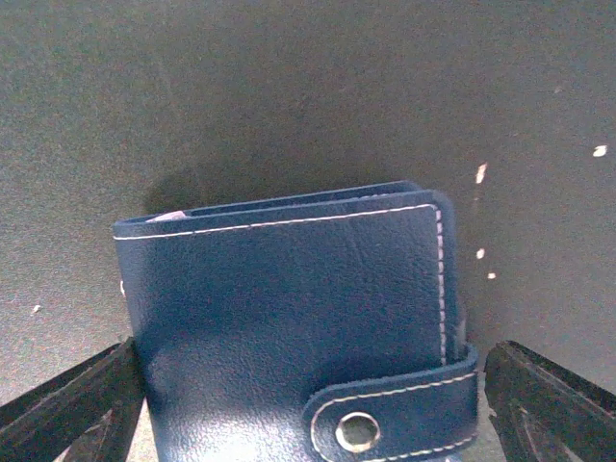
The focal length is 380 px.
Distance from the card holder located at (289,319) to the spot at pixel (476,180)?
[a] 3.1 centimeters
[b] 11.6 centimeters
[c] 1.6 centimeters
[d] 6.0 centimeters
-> d
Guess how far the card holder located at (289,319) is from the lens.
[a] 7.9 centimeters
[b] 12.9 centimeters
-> a
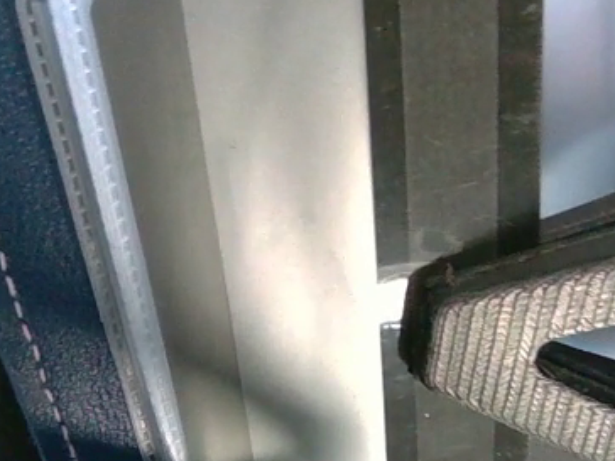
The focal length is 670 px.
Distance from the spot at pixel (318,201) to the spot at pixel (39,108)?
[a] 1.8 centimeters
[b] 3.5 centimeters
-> b
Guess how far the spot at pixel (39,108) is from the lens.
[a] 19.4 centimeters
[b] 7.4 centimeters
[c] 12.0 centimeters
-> b
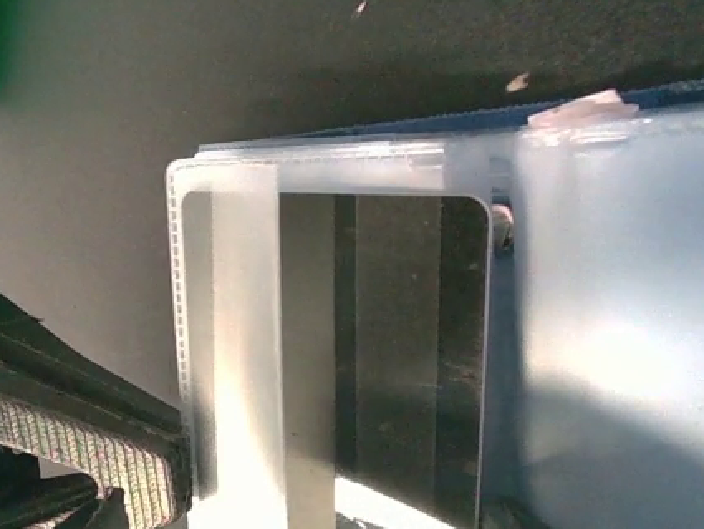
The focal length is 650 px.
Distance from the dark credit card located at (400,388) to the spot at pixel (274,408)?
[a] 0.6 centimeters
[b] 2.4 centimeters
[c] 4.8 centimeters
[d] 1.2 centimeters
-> b
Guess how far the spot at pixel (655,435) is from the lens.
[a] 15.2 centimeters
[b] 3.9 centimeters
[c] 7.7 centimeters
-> c
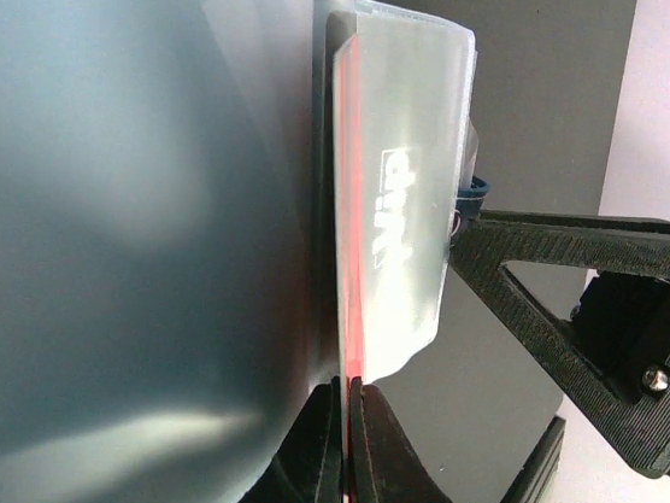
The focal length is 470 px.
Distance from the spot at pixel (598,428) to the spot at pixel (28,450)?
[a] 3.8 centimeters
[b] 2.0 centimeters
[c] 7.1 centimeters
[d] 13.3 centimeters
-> d
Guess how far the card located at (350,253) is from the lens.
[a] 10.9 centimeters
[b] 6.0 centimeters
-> a
